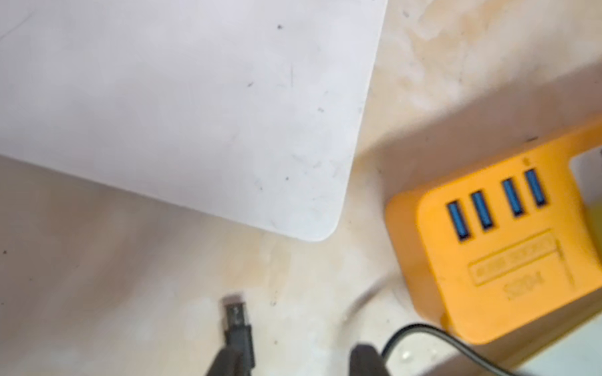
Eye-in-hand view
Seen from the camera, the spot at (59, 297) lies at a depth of 16.3 centimeters.
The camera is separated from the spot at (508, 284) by 15.7 centimeters.
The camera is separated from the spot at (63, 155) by 15.4 centimeters.
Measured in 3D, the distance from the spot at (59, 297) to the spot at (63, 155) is 4.7 centimeters.
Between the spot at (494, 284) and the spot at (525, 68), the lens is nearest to the spot at (494, 284).
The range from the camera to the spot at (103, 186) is 16.6 centimeters.
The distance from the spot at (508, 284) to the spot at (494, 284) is 0.5 centimeters.
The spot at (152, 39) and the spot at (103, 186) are 5.4 centimeters apart.
